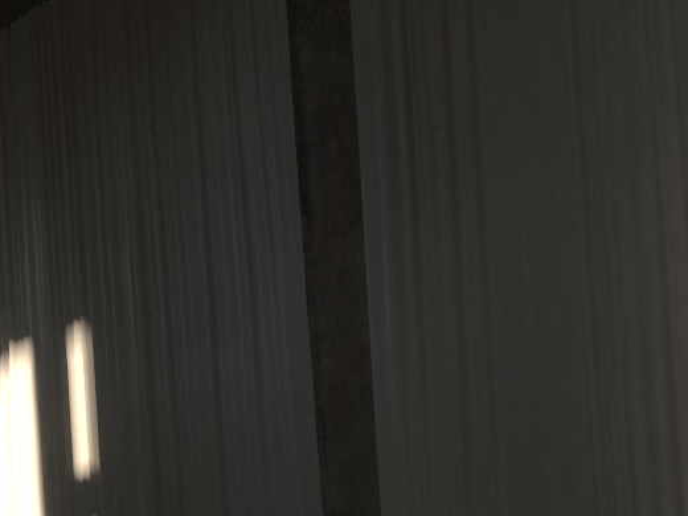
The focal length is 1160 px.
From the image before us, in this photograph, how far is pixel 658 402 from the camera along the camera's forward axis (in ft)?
28.7

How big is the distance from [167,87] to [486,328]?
18.9 ft

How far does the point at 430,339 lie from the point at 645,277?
2.34 metres

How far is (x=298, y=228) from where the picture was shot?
12.3 m

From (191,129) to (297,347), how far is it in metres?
3.14

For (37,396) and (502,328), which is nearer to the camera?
(502,328)

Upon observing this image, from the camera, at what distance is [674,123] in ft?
29.8

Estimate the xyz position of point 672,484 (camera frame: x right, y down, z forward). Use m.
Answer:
(2.50, 1.69, 8.58)

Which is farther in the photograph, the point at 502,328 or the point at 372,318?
the point at 372,318

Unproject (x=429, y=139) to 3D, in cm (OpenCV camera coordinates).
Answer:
(79, -106, 1101)

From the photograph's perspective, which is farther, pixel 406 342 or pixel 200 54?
pixel 200 54

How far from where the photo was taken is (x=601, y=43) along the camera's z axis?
966 cm

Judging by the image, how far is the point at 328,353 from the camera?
11999 mm

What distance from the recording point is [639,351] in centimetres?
899

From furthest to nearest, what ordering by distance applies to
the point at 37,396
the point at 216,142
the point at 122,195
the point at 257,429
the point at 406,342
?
1. the point at 37,396
2. the point at 122,195
3. the point at 216,142
4. the point at 257,429
5. the point at 406,342

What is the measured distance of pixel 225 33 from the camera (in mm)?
13523

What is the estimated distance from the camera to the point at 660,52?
30.2 feet

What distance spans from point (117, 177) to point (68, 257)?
1483 millimetres

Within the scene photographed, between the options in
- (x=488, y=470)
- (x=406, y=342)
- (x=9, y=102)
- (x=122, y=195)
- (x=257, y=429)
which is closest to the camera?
(x=488, y=470)

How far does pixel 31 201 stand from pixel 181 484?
16.6ft

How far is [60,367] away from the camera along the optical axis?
15651 millimetres

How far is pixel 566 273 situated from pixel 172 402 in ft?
19.1

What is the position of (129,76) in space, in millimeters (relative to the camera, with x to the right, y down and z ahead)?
(-2507, -2077, 14898)
